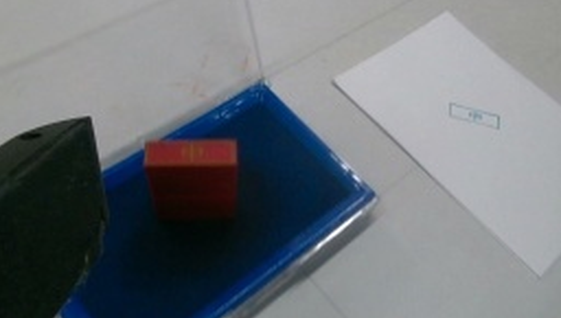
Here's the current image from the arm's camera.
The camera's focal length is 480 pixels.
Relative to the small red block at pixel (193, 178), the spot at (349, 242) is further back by 38mm.
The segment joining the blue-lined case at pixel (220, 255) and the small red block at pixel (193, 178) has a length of 35mm.
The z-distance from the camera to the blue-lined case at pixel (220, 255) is 194mm.
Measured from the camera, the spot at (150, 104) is 232mm away.
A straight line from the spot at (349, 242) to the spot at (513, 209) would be 91mm long.
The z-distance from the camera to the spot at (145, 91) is 226mm.
